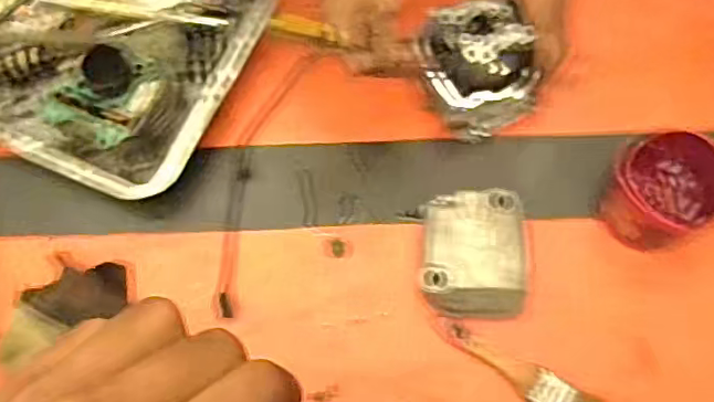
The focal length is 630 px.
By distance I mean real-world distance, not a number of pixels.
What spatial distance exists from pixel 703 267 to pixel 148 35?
2.117 ft

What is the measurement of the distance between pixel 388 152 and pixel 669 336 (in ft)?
1.105

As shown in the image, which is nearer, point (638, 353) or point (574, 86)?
point (638, 353)

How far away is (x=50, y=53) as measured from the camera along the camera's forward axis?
72.1 cm

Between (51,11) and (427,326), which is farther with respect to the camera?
(51,11)

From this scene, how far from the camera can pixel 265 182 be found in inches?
26.70

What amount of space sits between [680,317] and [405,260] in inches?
10.77

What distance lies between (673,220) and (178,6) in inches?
22.98

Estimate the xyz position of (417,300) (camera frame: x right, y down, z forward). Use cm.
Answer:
(5.9, 9.9, 62.0)

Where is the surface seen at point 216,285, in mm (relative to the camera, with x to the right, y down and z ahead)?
(-141, 84, 627)

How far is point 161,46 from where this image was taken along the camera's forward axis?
733 millimetres

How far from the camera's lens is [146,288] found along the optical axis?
0.633 m

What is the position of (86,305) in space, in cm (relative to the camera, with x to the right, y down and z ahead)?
(-27.0, 10.5, 62.8)

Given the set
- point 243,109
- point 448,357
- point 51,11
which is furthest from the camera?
point 51,11

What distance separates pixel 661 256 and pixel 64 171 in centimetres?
60.8

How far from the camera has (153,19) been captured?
0.739 metres

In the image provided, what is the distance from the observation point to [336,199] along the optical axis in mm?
682

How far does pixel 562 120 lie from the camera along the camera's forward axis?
0.694 meters

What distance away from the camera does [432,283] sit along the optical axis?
1.903ft

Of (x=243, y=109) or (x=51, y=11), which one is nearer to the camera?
(x=243, y=109)

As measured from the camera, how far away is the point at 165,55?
733 mm

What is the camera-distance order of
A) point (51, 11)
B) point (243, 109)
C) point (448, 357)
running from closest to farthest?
point (448, 357), point (243, 109), point (51, 11)

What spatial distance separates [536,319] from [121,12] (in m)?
0.595
